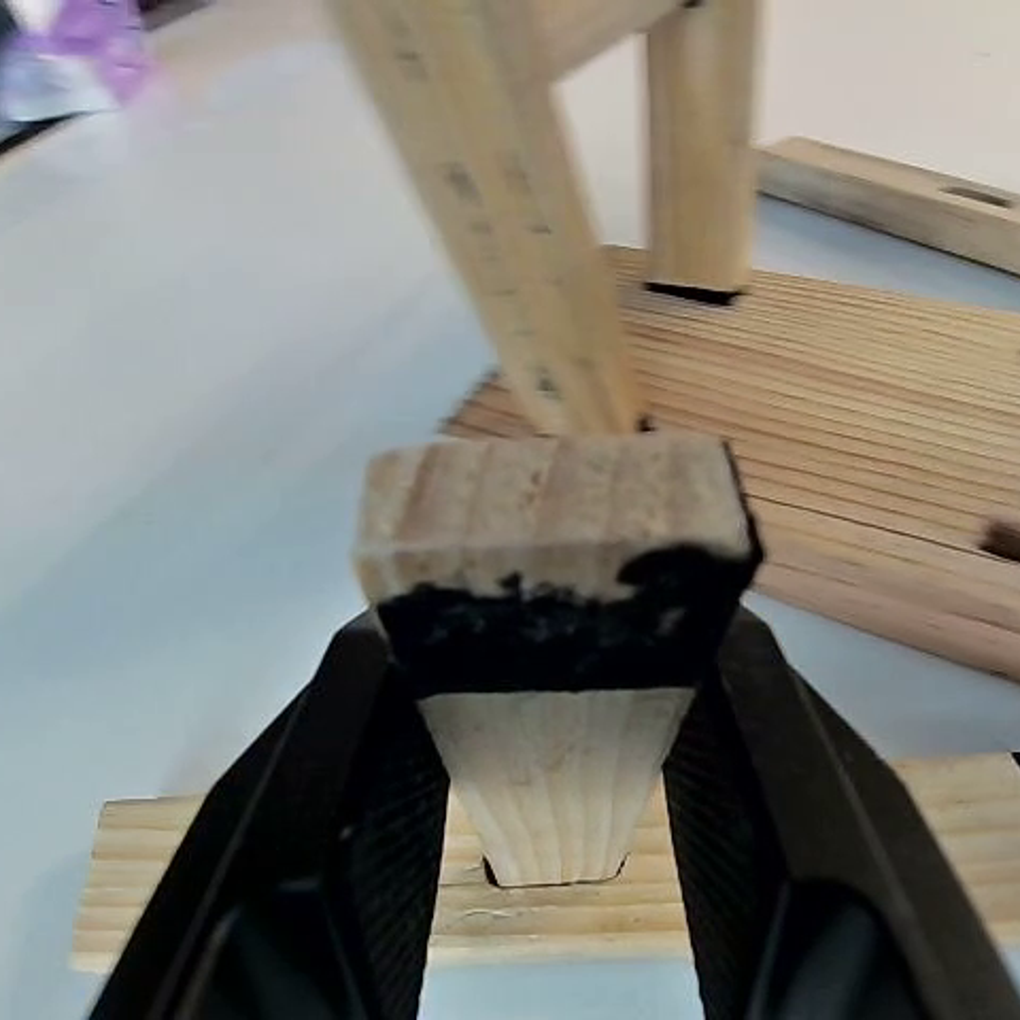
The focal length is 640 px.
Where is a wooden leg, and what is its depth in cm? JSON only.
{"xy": [455, 73], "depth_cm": 11.9}
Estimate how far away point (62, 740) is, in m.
0.179
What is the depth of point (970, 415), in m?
0.195
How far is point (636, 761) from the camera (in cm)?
7.6
